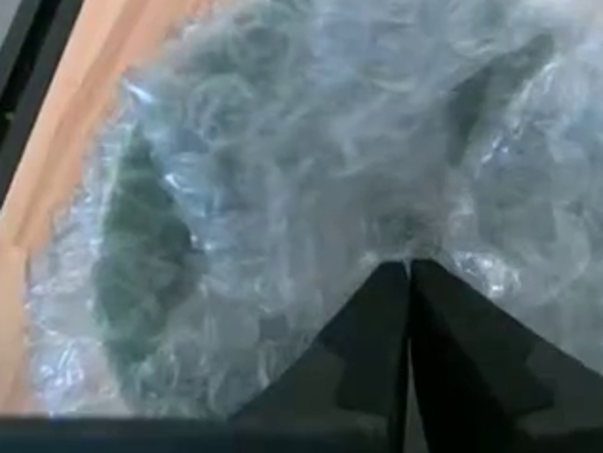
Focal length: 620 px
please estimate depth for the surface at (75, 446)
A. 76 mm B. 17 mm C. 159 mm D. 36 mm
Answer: D. 36 mm
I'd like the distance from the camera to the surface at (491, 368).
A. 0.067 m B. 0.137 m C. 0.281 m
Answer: A. 0.067 m
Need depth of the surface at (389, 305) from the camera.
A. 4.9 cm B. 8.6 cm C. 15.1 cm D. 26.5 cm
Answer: B. 8.6 cm
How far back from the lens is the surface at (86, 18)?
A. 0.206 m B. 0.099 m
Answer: A. 0.206 m
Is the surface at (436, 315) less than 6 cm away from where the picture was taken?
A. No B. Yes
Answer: A. No
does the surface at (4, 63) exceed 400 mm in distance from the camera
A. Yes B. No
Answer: B. No
